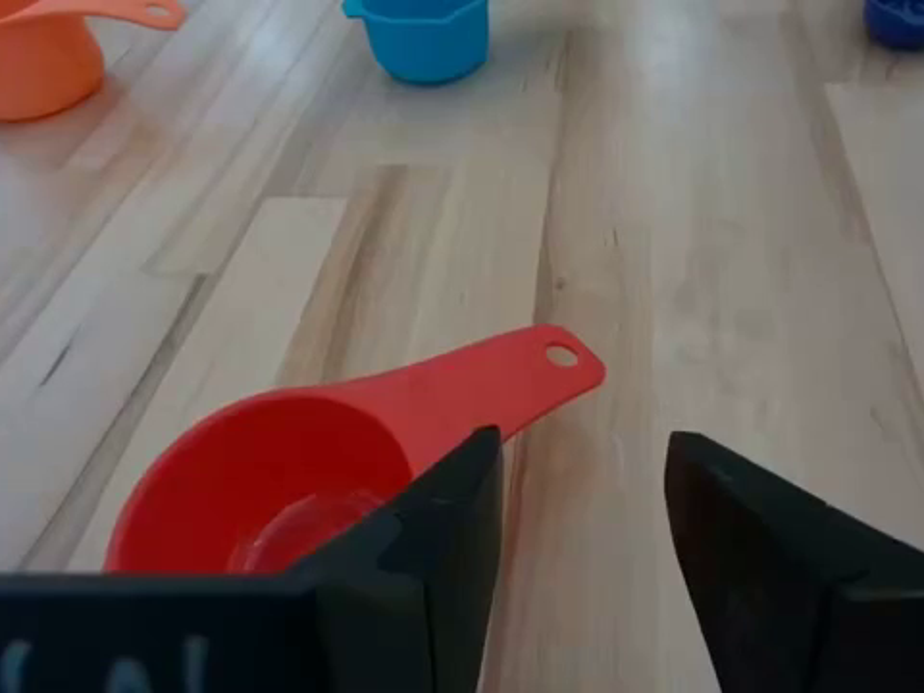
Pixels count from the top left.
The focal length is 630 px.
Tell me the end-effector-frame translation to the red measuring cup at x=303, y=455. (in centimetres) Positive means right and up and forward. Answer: [-8.0, -3.7, 6.7]
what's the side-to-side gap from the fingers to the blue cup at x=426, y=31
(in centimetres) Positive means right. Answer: -6.7
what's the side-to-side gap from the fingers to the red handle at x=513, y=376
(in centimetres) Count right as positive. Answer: -1.7
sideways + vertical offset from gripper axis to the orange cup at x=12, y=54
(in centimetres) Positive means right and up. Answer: [-27.9, 9.1]
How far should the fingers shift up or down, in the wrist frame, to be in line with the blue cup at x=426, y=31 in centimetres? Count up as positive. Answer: 10.1
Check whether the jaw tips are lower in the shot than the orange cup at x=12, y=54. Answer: yes
